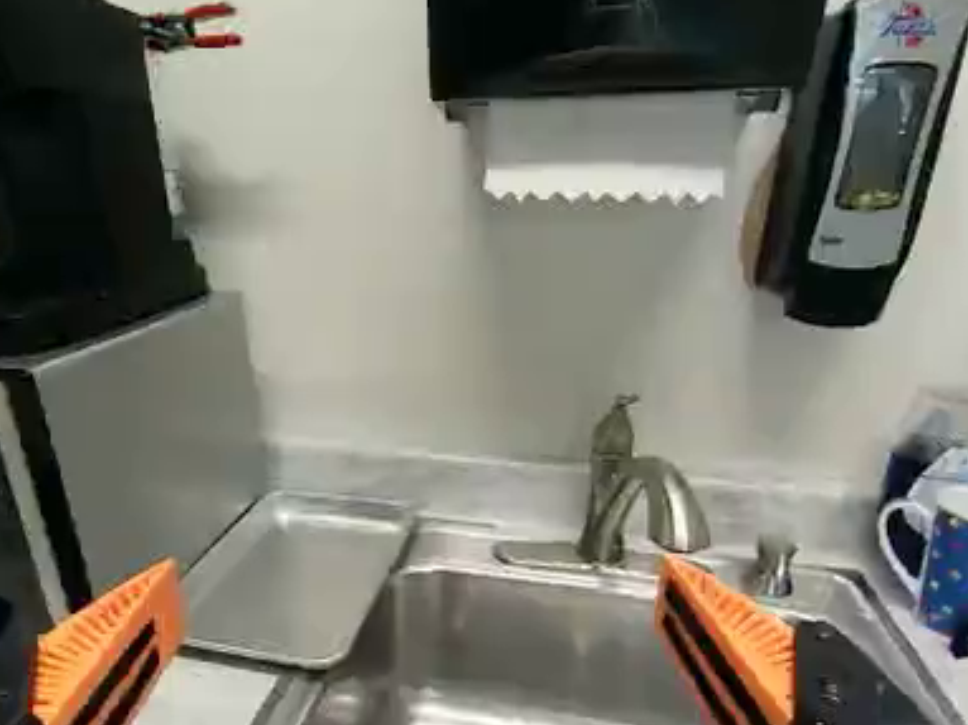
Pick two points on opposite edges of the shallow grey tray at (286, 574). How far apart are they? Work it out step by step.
Real size: about 22.7 cm
Edge pixels: (201, 561), (378, 590)
Size in pixels = sqrt((378 - 201)^2 + (590 - 561)^2) = 179 px
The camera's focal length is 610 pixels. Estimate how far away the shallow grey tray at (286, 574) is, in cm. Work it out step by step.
Depth = focal length * real size / size in pixels = 610 * 22.7 / 179 = 77.4 cm
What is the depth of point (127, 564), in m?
0.616
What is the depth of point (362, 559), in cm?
78.9
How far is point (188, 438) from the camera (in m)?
0.696
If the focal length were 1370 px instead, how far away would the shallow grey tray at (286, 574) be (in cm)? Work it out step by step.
Depth = focal length * real size / size in pixels = 1370 * 22.7 / 179 = 173.7 cm
